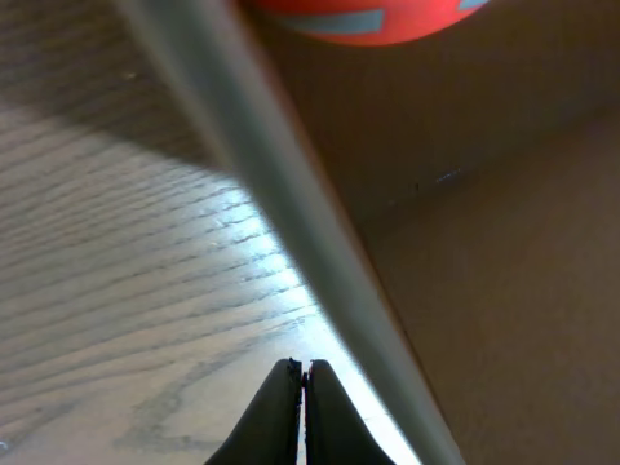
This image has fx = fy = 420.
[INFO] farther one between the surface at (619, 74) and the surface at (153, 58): The surface at (619, 74).
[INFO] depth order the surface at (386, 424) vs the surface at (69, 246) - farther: The surface at (386, 424).
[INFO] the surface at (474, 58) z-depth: 118 millimeters.
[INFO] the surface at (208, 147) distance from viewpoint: 120 millimeters.
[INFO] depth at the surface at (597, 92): 128 millimeters.
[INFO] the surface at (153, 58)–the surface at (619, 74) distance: 134 millimeters.
